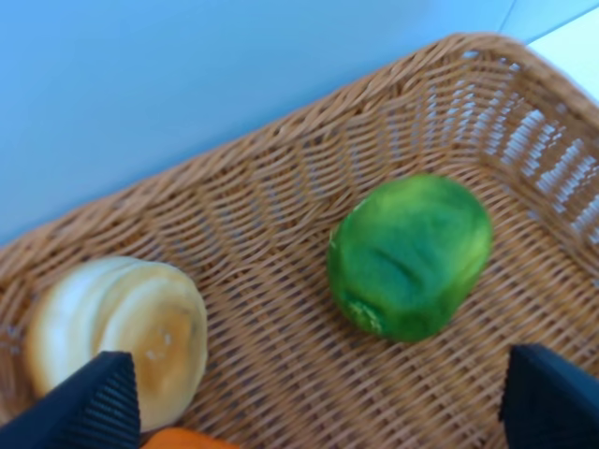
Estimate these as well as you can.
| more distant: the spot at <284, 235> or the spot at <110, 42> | spot at <284, 235> |
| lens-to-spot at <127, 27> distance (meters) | 0.23 |
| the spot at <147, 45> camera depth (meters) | 0.24 |
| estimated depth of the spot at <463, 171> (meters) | 0.36 |
